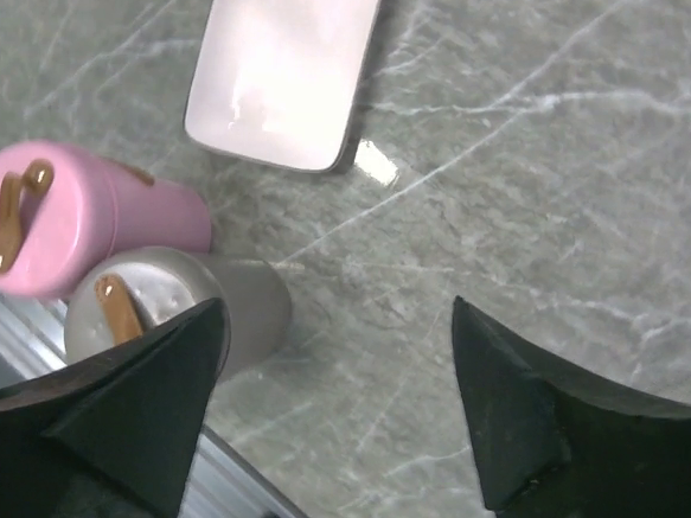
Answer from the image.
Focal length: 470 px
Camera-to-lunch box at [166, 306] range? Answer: I'd say 28.6 cm.
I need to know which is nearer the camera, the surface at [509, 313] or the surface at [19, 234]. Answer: The surface at [19, 234], it seems.
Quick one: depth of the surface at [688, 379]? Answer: It's roughly 38.3 cm from the lens.
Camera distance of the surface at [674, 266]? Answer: Depth: 38.5 cm.
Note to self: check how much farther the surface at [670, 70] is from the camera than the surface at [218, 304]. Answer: by 23.8 cm
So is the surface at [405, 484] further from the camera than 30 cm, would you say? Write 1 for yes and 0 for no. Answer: 1
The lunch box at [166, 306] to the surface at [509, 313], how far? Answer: I'd say 28.1 cm.
